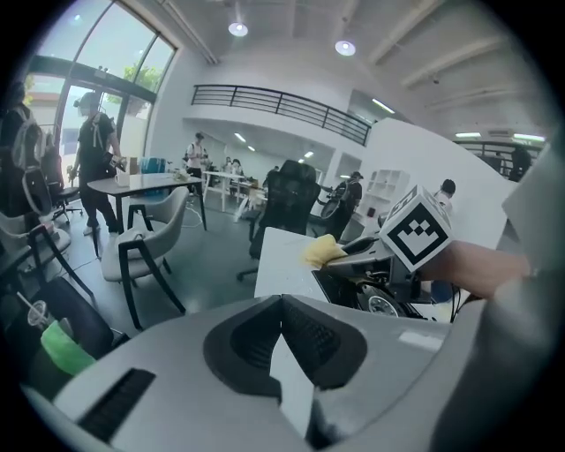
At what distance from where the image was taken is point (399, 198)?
6.787ft

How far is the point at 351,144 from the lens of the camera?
3.489m

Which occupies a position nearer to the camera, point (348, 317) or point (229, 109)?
point (348, 317)

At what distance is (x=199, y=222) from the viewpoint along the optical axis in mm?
1969

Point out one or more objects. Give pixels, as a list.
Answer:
- stove (372, 298)

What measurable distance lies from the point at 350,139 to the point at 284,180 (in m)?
3.861

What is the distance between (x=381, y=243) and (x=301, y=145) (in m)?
5.153

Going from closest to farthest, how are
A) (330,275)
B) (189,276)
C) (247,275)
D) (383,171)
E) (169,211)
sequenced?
(330,275), (169,211), (189,276), (247,275), (383,171)

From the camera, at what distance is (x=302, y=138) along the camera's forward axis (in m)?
3.639

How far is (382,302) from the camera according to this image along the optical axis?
0.658 feet

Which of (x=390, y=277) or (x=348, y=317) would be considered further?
(x=390, y=277)

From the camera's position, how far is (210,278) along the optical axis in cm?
110.6

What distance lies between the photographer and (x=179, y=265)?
3.591 ft

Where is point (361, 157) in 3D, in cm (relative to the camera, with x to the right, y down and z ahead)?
(257.7, -223.9, 360.5)

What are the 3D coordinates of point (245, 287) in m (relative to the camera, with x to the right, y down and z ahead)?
(-0.325, 0.558, 1.163)

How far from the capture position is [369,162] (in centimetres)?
320.7

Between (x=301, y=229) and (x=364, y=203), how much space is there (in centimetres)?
249.0

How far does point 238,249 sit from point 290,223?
79.8 centimetres
